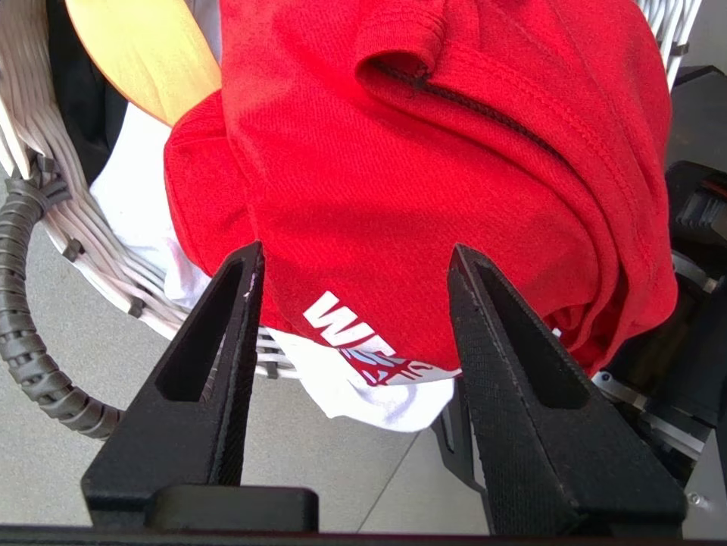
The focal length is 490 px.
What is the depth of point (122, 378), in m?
0.554
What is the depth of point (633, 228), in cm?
18.1
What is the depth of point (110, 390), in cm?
55.3
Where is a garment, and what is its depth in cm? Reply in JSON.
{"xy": [404, 152], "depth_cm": 16.4}
